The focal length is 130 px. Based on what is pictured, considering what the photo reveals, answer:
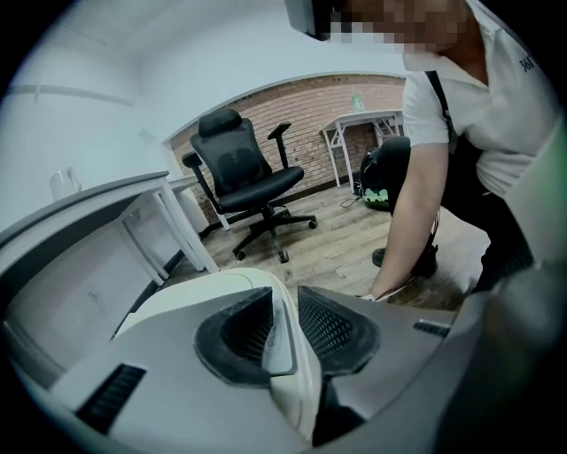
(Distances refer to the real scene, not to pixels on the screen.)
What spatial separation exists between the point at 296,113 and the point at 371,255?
5.487ft

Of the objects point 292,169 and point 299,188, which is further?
point 299,188

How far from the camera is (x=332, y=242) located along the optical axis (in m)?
0.767

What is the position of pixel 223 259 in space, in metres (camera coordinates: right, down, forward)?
(-0.490, 0.302, 1.027)

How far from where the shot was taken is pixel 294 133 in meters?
1.452

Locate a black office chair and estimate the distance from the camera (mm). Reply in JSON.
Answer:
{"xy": [248, 176], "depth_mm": 1011}

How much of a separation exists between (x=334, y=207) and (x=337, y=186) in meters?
0.601

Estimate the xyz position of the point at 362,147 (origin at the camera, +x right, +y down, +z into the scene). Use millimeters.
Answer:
(1040, -986, 1492)

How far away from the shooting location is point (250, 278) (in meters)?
0.151

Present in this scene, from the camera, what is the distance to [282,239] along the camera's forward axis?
3.230 ft

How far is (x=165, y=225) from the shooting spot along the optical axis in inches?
48.61

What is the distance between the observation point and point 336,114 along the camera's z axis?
4.377ft

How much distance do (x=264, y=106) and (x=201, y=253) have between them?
5.476 ft

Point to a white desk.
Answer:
(113, 194)

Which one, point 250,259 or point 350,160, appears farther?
point 350,160

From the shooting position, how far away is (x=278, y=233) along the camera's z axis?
3.564ft

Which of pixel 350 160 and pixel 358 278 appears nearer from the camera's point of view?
pixel 358 278

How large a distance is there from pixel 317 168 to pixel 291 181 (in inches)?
44.28

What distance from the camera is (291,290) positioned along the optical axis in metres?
0.570
